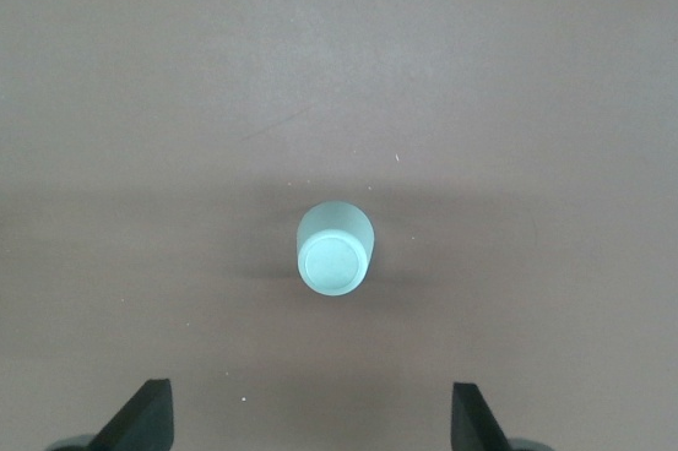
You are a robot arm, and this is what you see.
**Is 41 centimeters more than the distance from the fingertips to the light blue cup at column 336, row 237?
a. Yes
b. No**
a

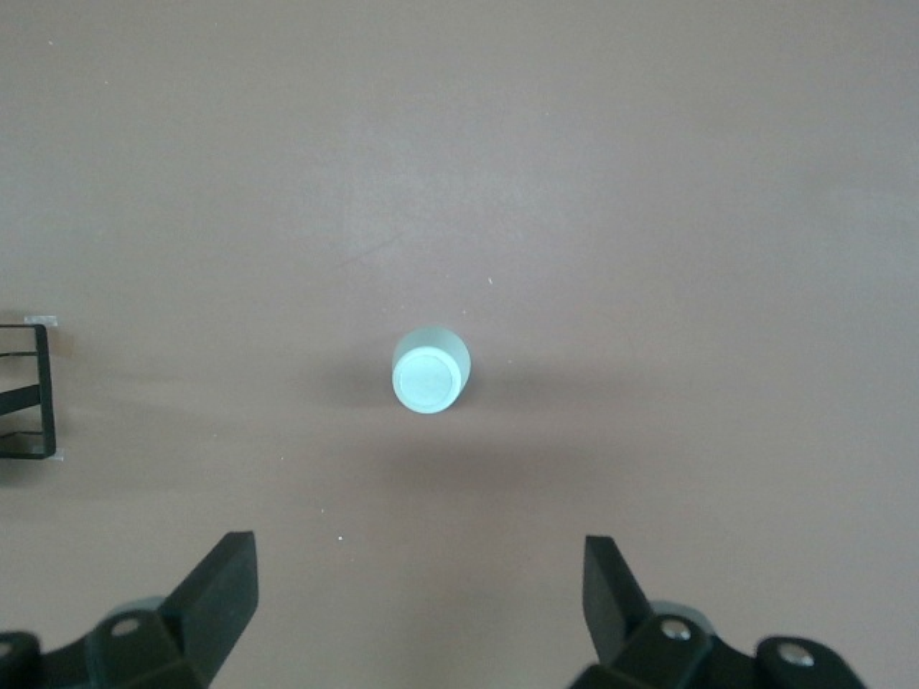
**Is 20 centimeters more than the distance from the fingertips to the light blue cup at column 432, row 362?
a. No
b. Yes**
a

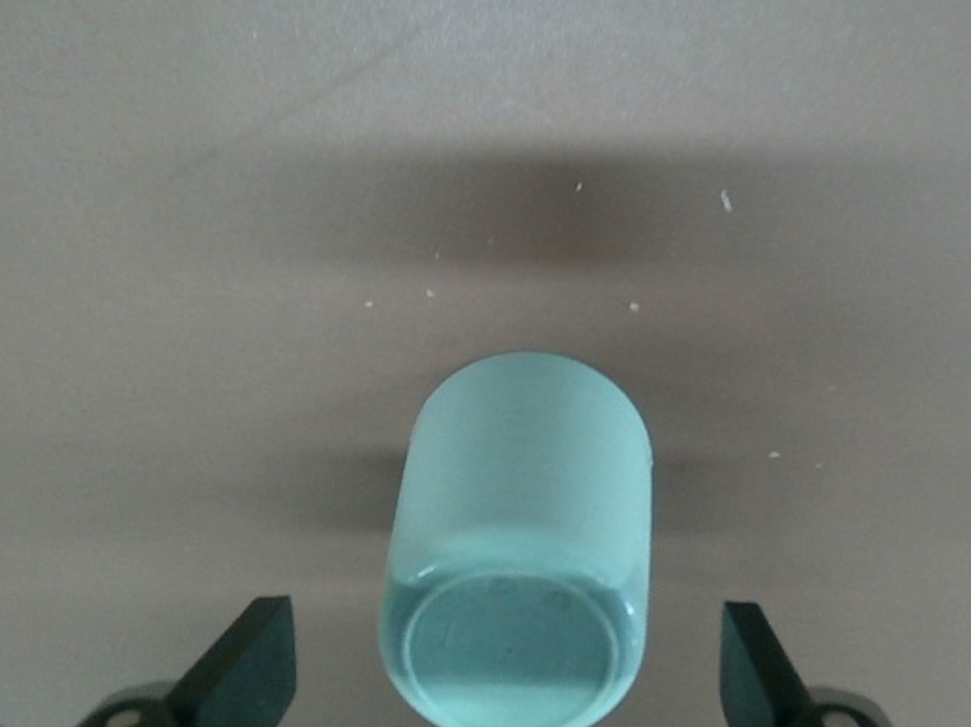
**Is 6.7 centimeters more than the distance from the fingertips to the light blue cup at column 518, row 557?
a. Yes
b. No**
a

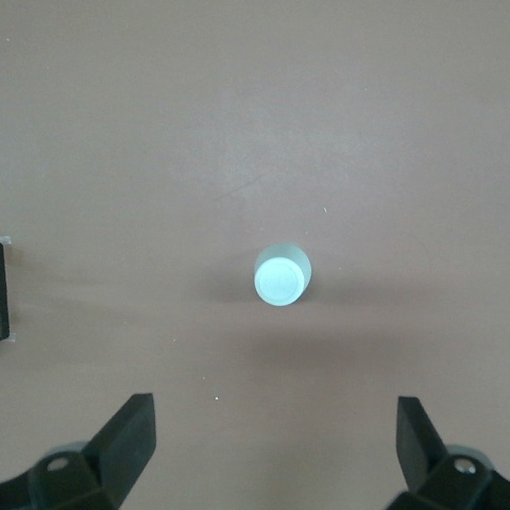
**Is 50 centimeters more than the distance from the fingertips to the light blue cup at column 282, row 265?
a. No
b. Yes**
b

